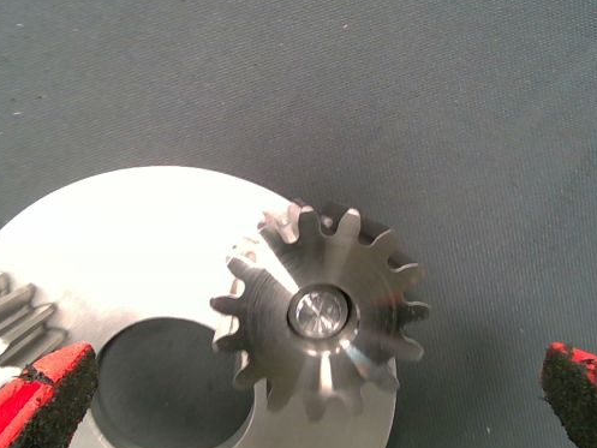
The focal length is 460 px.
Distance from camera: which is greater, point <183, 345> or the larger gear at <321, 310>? point <183, 345>
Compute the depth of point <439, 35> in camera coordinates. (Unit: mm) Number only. 142
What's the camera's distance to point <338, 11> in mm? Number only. 137
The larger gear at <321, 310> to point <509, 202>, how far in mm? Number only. 81
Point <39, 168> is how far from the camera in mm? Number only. 132
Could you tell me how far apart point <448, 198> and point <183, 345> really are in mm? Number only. 95
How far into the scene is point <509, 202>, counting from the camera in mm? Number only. 150
